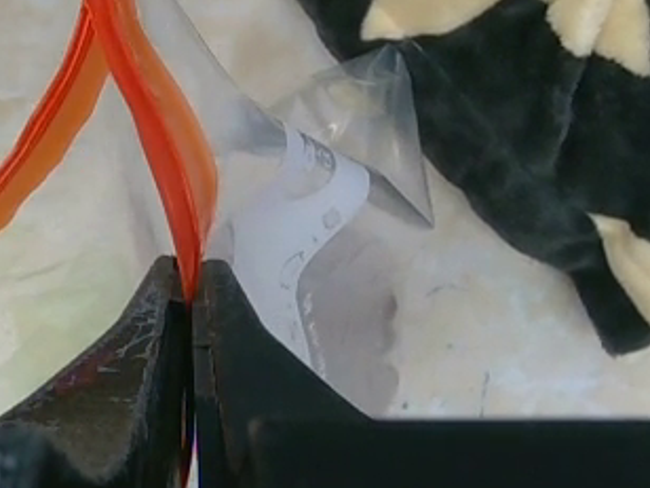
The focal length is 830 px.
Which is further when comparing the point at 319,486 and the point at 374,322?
the point at 374,322

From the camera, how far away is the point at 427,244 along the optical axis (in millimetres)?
408

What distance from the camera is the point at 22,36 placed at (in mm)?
359

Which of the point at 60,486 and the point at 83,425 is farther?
the point at 83,425

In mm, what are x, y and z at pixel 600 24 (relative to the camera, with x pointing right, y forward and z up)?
(90, 279, 73)

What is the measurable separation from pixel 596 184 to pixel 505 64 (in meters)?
0.063

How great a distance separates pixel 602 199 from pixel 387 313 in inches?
4.41

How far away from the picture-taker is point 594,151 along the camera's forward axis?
32.1cm

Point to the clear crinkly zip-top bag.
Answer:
[340, 199]

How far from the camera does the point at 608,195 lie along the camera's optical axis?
1.116ft

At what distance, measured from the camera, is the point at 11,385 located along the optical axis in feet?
1.228

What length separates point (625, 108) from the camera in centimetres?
30.0

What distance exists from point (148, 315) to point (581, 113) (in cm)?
23.7

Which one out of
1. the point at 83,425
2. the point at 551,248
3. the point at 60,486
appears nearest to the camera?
the point at 60,486

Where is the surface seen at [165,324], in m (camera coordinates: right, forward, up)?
(-0.021, 0.106, -0.010)

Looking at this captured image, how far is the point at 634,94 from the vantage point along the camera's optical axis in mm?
296

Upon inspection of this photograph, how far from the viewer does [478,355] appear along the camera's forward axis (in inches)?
16.41

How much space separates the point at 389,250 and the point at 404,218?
0.017 m

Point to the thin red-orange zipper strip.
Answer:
(22, 172)
